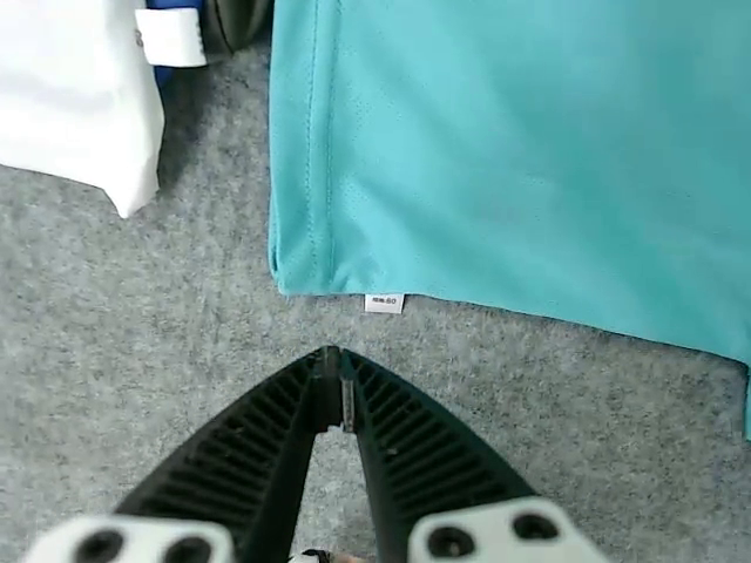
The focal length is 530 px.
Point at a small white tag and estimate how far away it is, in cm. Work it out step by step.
Position in the image: (384, 305)
Endpoints: (364, 304), (403, 304)
Size in the image = 403 - 364 = 39 px
True size ~ 1.5 cm
Distance from the camera = focal length * true size / size in the image = 530 * 1.5 / 39 = 20.4 cm
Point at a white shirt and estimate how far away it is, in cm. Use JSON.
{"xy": [70, 95], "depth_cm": 15.4}
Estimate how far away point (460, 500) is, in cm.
8.2
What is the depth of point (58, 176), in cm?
18.4
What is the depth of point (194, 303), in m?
0.203
